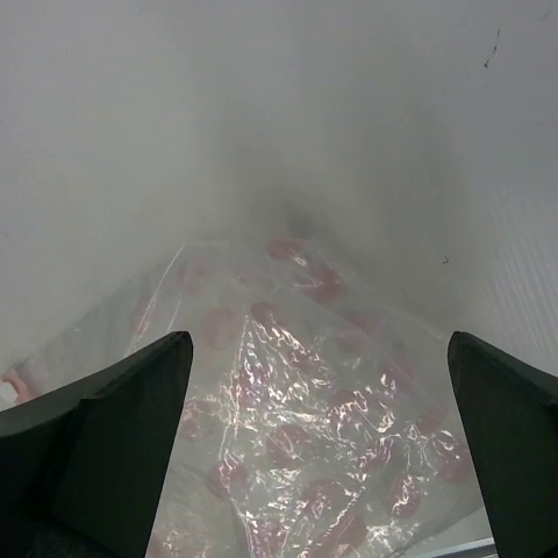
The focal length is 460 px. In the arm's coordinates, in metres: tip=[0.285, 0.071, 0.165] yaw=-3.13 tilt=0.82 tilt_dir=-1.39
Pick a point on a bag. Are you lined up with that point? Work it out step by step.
Bag: at (307, 430)
Going straight down, the gripper lands at: (363, 297)
Gap right in the image ~ -0.039 m
Gap up in the image ~ -0.093 m
Image right, in the arm's axes = (cos(yaw), sin(yaw)) = (cos(-3.13), sin(-3.13)) = (-1.000, -0.012)
Image up, in the arm's axes = (-sin(yaw), cos(yaw)) = (0.012, -1.000)
Move = gap right * image right + gap up * image up = -0.039 * (-1.000, -0.012) + (-0.093) * (0.012, -1.000) = (0.038, 0.093) m
Goal = tip + move = (0.285, 0.071) + (0.038, 0.093) = (0.323, 0.164) m
Distance to move = sqrt(0.038**2 + 0.093**2) = 0.100 m
Lined up (within 0.02 m)? 0.100 >= 0.02, so no
